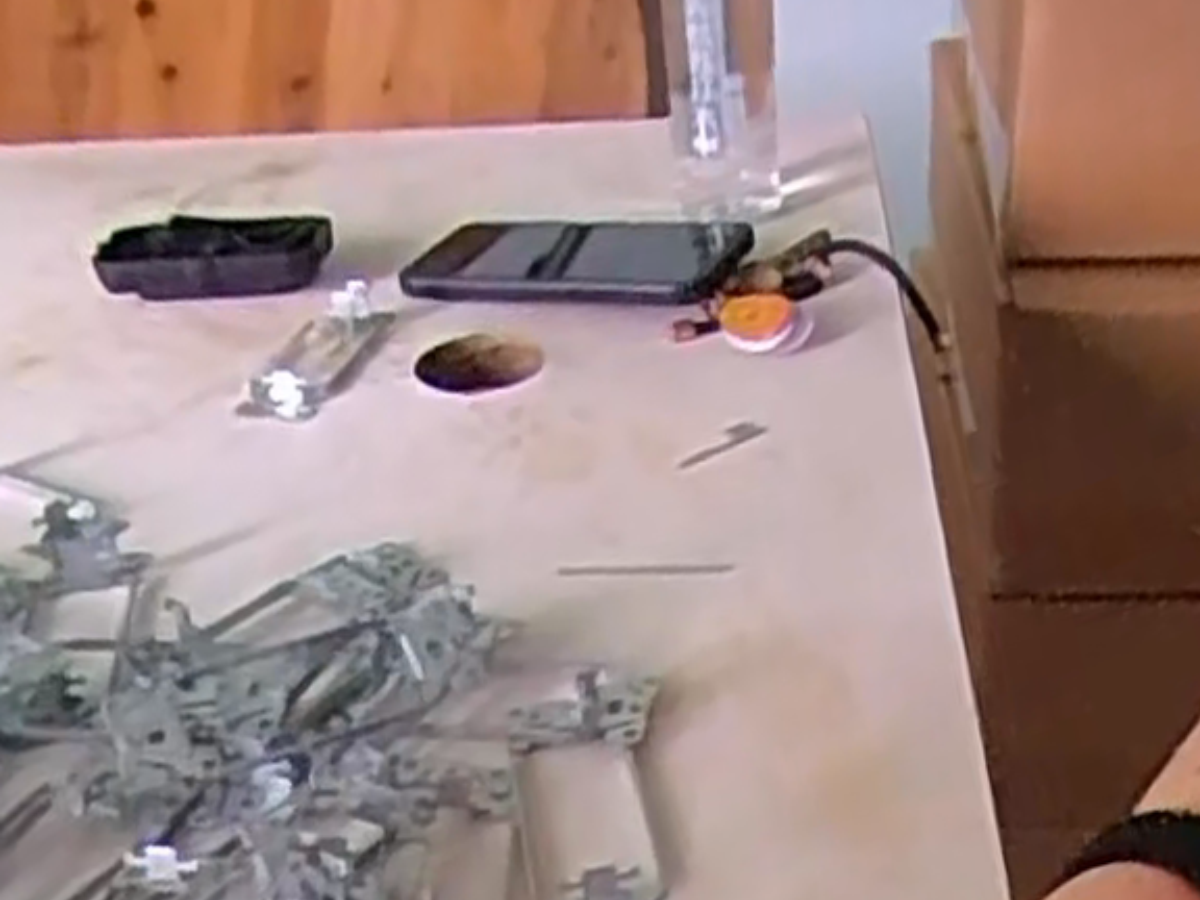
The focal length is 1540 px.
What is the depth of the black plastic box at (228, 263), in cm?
76.4
